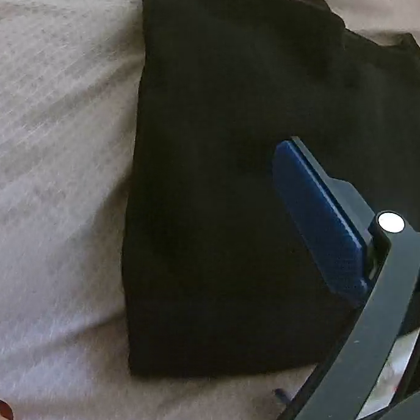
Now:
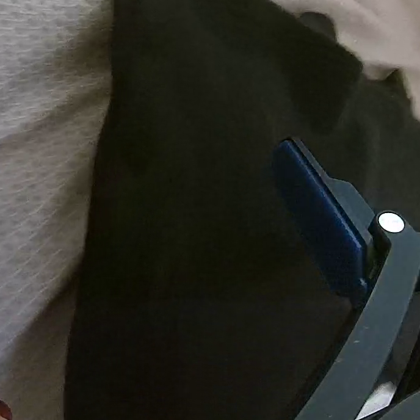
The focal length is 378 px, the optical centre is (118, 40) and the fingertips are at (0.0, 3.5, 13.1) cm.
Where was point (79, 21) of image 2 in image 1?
[123, 17]
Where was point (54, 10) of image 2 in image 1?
[107, 11]
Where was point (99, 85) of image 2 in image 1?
[140, 57]
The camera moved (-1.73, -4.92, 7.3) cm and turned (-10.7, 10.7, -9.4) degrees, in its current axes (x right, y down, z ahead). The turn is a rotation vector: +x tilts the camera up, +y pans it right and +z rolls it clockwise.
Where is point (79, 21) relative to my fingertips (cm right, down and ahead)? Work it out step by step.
Same point in image 1: (123, 17)
Lens distortion: small
Without the rotation = (123, 17) rotated by (10.7, -10.7, 9.4) degrees = (61, -61)
Shift in y = -61 - 21 = -82 px
Pixels from centre = -61 - 40 = -101 px
Depth = (focal length × move down - pixels from centre × move ahead) / shift = (378 × (-4.92) - (-101) × 7.3) / (-82) = (-1859.76 - (-737.3)) / (-82) = -1122.46 / (-82) = 13.7 cm
Right of the camera = (x - centre x) × depth / focal length = (79 - 118) × 13.7 / 378 = -1.4 cm
Down from the camera = (y - centre y) × depth / focal length = (21 - 40) × 13.7 / 378 = -0.7 cm
From the fingertips = (right, down, depth) - fingertips = (-1.4, -0.7, 13.7) - (0.0, 3.5, 13.1) = (-1.4, -4.2, 0.6) cm
Between the fingers? no
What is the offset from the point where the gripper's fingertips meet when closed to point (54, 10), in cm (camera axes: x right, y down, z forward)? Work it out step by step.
Same point in image 1: (107, 11)
Lens distortion: small
Without the rotation = (107, 11) rotated by (10.7, -10.7, 9.4) degrees = (45, -71)
Shift in y = -71 - 10 = -81 px
Pixels from centre = -71 - 40 = -111 px
Depth = (focal length × move down - pixels from centre × move ahead) / shift = (378 × (-4.92) - (-111) × 7.3) / (-81) = (-1859.76 - (-810.3)) / (-81) = -1049.46 / (-81) = 13.0 cm
Right of the camera = (x - centre x) × depth / focal length = (54 - 118) × 13.0 / 378 = -2.2 cm
Down from the camera = (y - centre y) × depth / focal length = (10 - 40) × 13.0 / 378 = -1.0 cm
From the fingertips = (right, down, depth) - fingertips = (-2.2, -1.0, 13.0) - (0.0, 3.5, 13.1) = (-2.2, -4.5, -0.1) cm
Between the fingers? no
